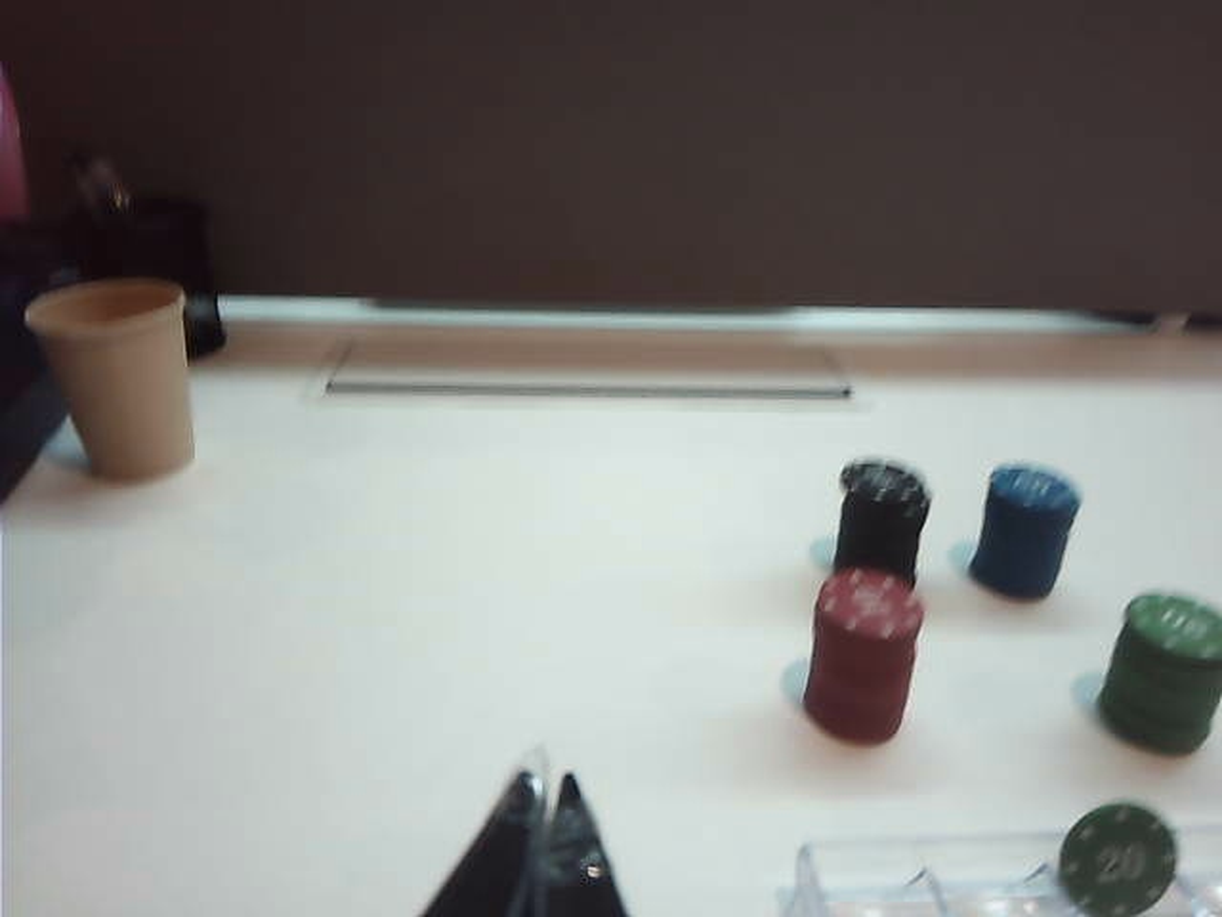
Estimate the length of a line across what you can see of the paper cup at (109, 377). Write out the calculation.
Physical size ≈ 11.3 cm
Edges: (104, 282), (115, 482)
Size in the image = √((115 - 104)² + (482 - 282)²) = 200 px
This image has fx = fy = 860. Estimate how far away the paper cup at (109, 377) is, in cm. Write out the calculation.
Distance from the camera = focal length · physical size / size in the image = 860 · 11.3 / 200 = 48.6 cm
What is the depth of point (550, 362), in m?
0.659
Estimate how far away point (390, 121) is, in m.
0.629
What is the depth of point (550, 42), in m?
0.609
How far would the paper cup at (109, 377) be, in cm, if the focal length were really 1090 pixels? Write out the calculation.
Distance from the camera = focal length · physical size / size in the image = 1090 · 11.3 / 200 = 61.6 cm
